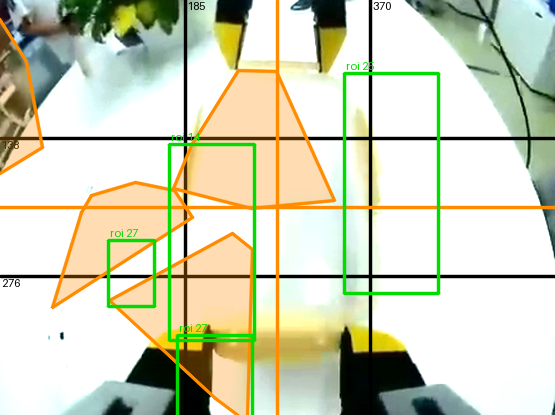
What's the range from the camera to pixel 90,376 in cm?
~19.0 centimetres
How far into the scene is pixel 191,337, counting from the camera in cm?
~9.4 centimetres
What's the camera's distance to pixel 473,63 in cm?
~146.9 centimetres
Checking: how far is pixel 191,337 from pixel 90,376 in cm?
~24.2 centimetres
